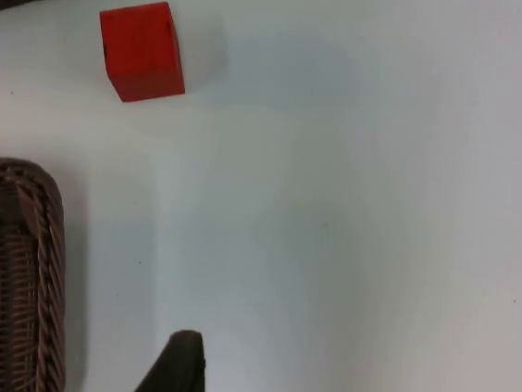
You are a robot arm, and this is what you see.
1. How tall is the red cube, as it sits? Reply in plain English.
I'd say 0.048 meters.
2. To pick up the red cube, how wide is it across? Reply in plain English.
Best guess: 0.052 meters.
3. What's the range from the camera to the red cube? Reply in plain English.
That's 0.395 meters.
